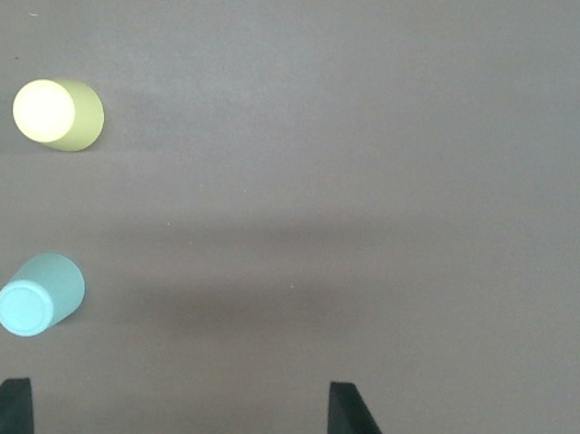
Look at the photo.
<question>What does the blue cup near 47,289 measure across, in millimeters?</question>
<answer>64 millimeters or so.</answer>
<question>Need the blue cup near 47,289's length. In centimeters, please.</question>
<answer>It measures roughly 9.7 centimeters.</answer>
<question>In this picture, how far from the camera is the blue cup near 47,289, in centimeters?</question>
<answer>I'd say 48.5 centimeters.</answer>
